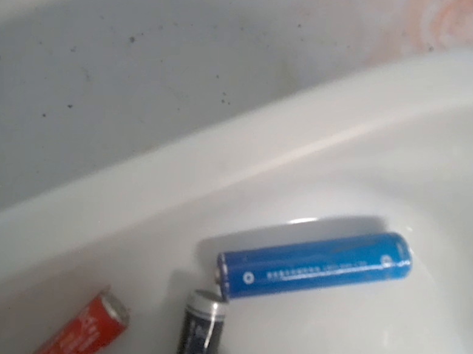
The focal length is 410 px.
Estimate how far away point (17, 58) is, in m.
0.10
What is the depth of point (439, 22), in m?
0.10
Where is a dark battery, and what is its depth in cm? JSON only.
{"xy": [201, 329], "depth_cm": 9.0}
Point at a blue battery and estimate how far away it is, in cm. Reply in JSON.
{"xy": [364, 258], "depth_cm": 8.9}
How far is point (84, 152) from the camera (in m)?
0.10
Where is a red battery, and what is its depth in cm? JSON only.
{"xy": [96, 327], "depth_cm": 9.1}
